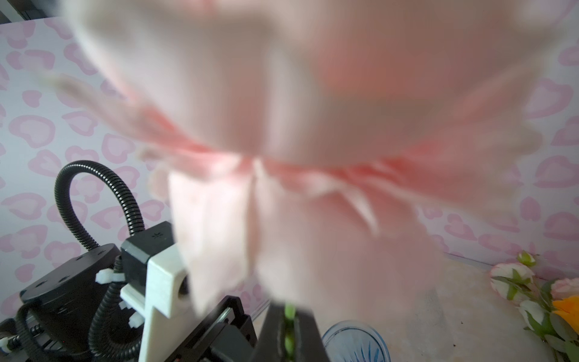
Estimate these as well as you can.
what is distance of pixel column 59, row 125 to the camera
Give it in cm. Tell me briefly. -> From where the picture was taken, pixel column 59, row 125 is about 49 cm away.
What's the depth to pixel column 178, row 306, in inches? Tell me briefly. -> From the lens, pixel column 178, row 306 is about 5 in away.
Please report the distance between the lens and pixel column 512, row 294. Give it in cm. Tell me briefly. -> The estimated depth of pixel column 512, row 294 from the camera is 42 cm.
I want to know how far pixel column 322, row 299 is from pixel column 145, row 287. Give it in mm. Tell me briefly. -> Pixel column 322, row 299 and pixel column 145, row 287 are 101 mm apart.
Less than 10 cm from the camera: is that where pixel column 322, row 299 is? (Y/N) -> Y
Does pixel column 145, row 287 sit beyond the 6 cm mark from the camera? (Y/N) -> Y
